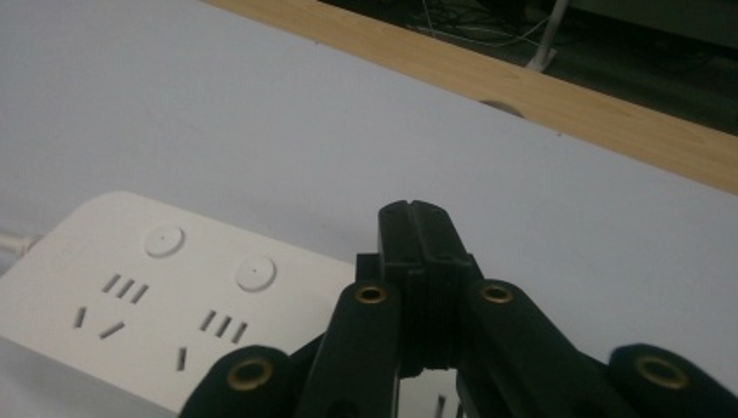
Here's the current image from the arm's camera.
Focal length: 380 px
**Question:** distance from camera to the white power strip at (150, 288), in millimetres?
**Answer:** Roughly 138 mm.

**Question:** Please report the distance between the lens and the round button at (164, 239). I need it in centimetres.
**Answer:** Roughly 15.0 cm.

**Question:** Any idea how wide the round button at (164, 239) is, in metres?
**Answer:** Roughly 0.015 m.

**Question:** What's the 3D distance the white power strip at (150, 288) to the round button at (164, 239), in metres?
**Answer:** Roughly 0.020 m.

